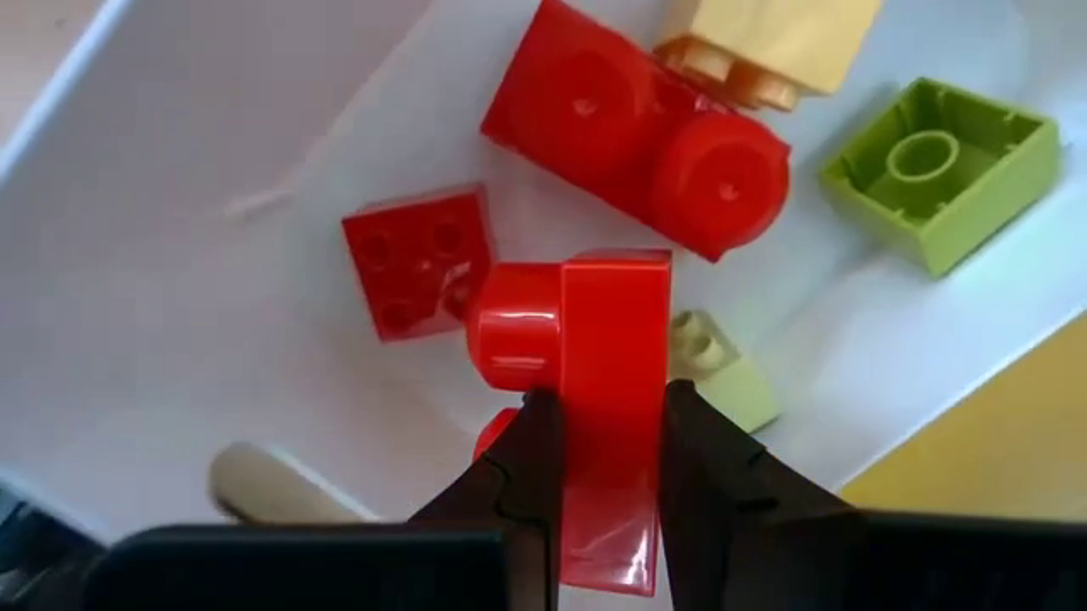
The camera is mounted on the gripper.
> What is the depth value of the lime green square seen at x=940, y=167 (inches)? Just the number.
4.8
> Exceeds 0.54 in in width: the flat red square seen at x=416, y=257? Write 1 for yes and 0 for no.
1
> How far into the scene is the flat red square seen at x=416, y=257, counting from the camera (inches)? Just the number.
5.0
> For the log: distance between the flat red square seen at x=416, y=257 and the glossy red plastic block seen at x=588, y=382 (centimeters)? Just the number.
5.6
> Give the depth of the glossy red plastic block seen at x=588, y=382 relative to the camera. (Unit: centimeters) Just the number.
9.5
